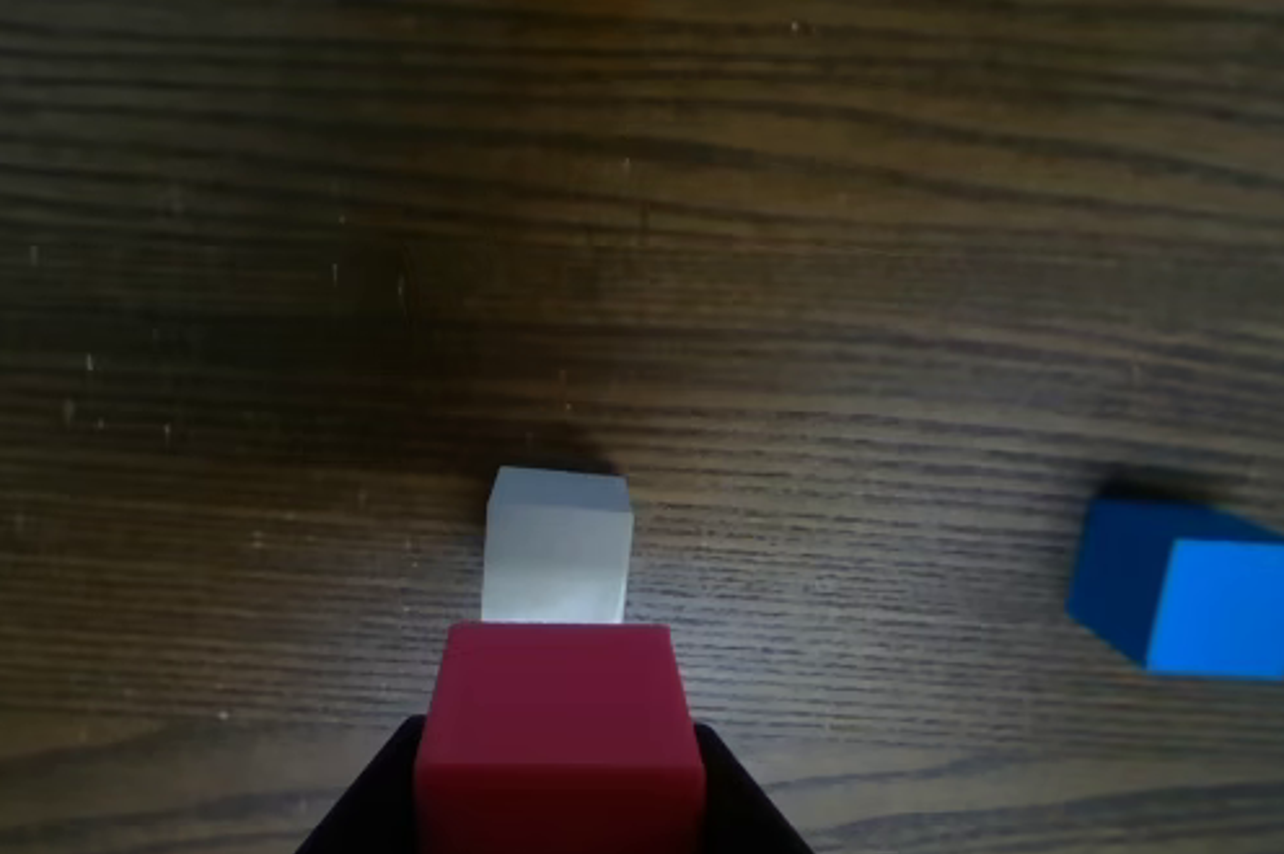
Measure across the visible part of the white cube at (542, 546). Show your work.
True span ≈ 2.6 cm
Edge pixels: (488, 542), (630, 553)
Span in the image = sqrt((630 - 488)^2 + (553 - 542)^2) = 142 px
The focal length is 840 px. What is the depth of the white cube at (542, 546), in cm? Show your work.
Depth = focal length * true span / span in the image = 840 * 2.6 / 142 = 15.4 cm
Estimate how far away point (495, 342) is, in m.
0.17
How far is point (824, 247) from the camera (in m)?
0.16
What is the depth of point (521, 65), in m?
0.16
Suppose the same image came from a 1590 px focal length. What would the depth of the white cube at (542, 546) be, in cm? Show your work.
Depth = focal length * true span / span in the image = 1590 * 2.6 / 142 = 29.1 cm
